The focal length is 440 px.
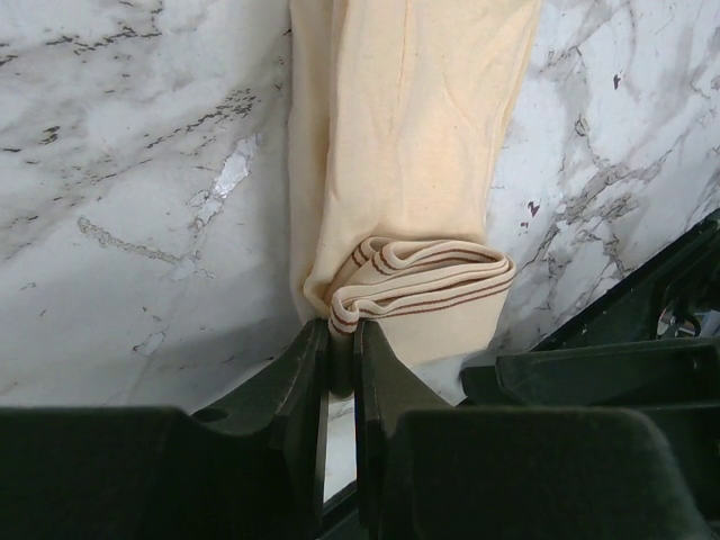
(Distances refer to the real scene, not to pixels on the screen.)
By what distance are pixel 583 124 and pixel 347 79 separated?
151 mm

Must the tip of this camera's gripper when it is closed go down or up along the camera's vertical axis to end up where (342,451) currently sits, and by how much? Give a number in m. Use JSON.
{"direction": "down", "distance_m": 0.059}

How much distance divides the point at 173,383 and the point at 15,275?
52 mm

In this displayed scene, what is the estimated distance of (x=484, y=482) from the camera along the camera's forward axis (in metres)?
0.031

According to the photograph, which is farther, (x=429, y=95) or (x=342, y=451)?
(x=342, y=451)

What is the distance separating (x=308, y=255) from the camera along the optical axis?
0.139 metres

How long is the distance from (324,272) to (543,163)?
132 millimetres

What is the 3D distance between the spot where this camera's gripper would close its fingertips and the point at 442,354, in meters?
0.043

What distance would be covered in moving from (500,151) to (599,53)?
0.075 meters

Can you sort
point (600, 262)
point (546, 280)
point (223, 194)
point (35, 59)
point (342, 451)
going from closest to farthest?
point (35, 59) < point (223, 194) < point (342, 451) < point (546, 280) < point (600, 262)

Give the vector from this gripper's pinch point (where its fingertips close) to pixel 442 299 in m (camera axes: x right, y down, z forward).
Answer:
(0.035, -0.010, 0.006)

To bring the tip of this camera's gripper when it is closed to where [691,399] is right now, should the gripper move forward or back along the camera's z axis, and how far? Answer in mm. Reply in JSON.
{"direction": "forward", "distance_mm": 21}

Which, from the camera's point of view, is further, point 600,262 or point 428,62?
point 600,262

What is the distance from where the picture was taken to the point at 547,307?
25.8 centimetres

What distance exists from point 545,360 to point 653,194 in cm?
19.1

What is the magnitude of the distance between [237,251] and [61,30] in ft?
0.216

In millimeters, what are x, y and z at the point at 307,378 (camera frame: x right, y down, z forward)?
(-12, 22, 93)

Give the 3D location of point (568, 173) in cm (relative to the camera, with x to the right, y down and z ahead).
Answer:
(10.4, -5.2, 22.3)

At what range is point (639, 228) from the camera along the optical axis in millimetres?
296

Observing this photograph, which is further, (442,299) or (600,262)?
(600,262)

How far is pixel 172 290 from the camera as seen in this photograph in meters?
0.125

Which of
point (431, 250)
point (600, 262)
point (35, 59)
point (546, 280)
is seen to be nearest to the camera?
point (35, 59)

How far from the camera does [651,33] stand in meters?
0.224

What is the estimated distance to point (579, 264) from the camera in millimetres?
264

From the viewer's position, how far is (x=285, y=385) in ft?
0.292

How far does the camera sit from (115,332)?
0.394 feet

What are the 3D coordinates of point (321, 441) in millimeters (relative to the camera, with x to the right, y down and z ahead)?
(-11, 43, 115)
